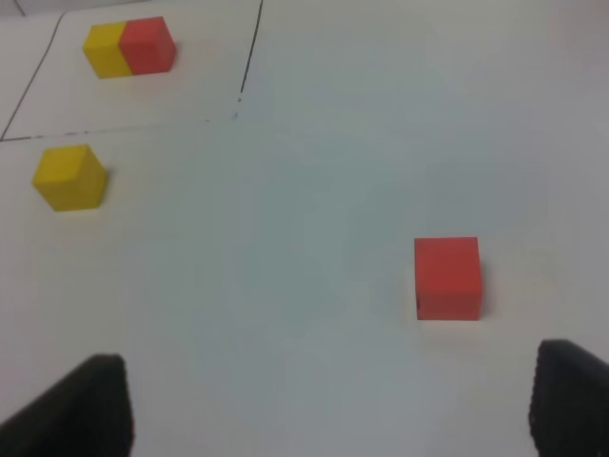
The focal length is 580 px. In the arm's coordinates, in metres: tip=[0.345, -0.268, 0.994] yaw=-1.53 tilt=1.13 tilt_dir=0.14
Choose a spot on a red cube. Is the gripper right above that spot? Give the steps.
Red cube: pixel (448, 277)
Going straight down, the gripper lands: below the picture
Offset right in the picture ≈ 0.054 m
Offset up in the picture ≈ 0.153 m
Picture right, in the arm's axes = (cos(yaw), sin(yaw)) = (cos(-1.53), sin(-1.53)) = (0.041, -0.999)
Picture up, in the arm's axes = (-sin(yaw), cos(yaw)) = (0.999, 0.041)
Move = offset right · picture right + offset up · picture up = 0.054 · (0.041, -0.999) + 0.153 · (0.999, 0.041) = (0.155, -0.048) m
Target = tip + move = (0.345, -0.268) + (0.155, -0.048) = (0.500, -0.316) m
Distance to move = √(0.155² + (-0.048)²) = 0.162 m
Lined up (within 0.02 m)? 0.162 ≥ 0.02, so no
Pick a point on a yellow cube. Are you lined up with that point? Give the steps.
Yellow cube: pixel (69, 177)
Going straight down, the gripper lands: below the picture
Offset right in the picture ≈ -0.218 m
Offset up in the picture ≈ 0.281 m
Picture right, in the arm's axes = (cos(yaw), sin(yaw)) = (cos(-1.53), sin(-1.53)) = (0.041, -0.999)
Picture up, in the arm's axes = (-sin(yaw), cos(yaw)) = (0.999, 0.041)
Move = offset right · picture right + offset up · picture up = -0.218 · (0.041, -0.999) + 0.281 · (0.999, 0.041) = (0.272, 0.229) m
Target = tip + move = (0.345, -0.268) + (0.272, 0.229) = (0.617, -0.039) m
Distance to move = √(0.272² + 0.229²) = 0.356 m
Lined up (within 0.02 m)? 0.356 ≥ 0.02, so no
